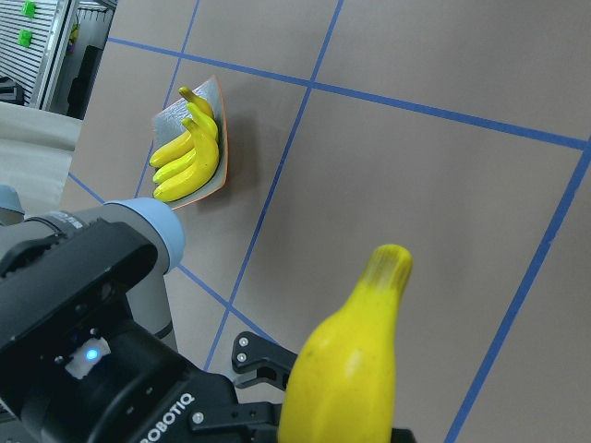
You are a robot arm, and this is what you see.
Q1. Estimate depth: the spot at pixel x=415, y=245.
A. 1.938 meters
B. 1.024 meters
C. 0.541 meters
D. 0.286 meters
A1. C

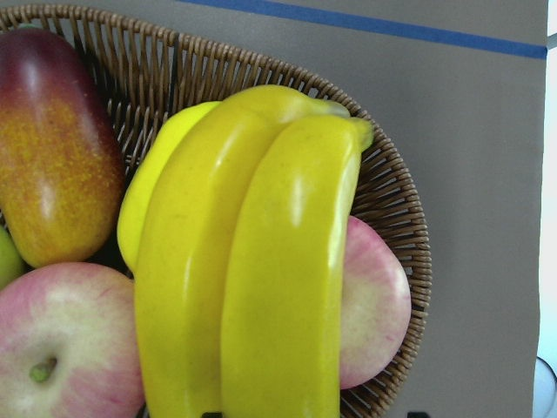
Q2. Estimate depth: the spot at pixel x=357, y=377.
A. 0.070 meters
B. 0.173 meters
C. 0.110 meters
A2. B

